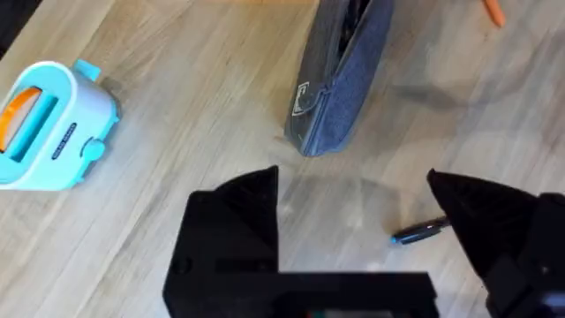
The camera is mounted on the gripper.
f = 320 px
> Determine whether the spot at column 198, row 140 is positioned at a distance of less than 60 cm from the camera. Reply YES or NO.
YES
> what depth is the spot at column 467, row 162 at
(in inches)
roughly 15.2 in
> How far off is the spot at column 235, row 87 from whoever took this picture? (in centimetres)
roughly 40.8 cm
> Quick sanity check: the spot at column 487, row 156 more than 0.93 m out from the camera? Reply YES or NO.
NO
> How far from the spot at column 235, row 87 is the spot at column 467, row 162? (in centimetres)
roughly 29.8 cm
